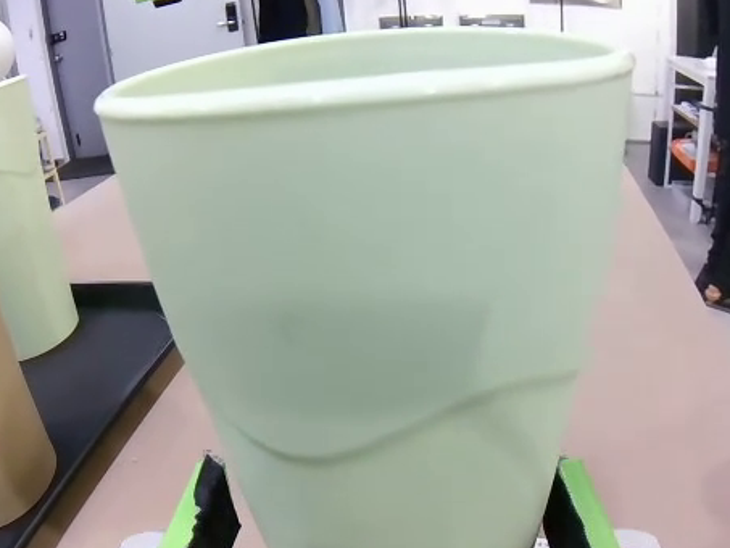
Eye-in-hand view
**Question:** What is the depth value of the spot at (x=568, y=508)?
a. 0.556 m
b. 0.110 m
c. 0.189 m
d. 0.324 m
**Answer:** b

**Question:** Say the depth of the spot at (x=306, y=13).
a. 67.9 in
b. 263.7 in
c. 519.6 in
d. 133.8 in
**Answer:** d

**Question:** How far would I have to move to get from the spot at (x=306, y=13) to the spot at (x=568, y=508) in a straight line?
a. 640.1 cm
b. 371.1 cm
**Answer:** b

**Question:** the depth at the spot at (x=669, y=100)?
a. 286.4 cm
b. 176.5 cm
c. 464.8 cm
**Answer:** a

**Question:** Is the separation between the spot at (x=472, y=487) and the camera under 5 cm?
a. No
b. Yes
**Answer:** a

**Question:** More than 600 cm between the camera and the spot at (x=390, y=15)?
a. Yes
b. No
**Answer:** b

